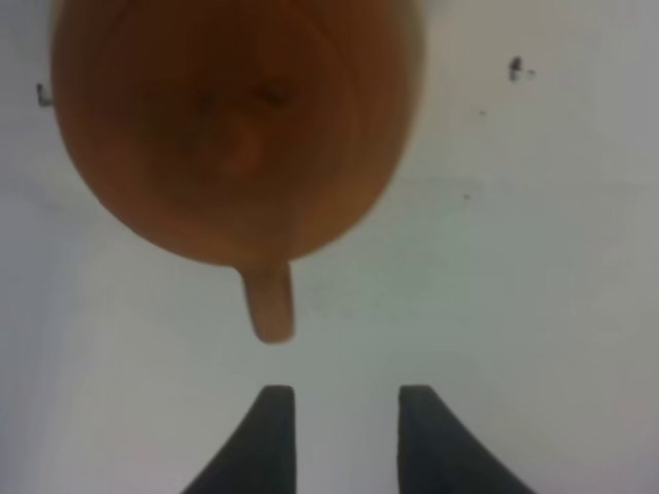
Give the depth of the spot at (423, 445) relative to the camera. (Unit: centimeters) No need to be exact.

I'd estimate 10 cm.

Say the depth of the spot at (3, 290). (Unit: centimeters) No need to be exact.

The depth is 27 cm.

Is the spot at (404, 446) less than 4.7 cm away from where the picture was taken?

no

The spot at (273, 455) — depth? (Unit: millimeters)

That's 94 mm.

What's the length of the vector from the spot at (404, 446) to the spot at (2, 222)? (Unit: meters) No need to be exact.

Looks like 0.21 m.

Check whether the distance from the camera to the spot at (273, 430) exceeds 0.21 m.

no

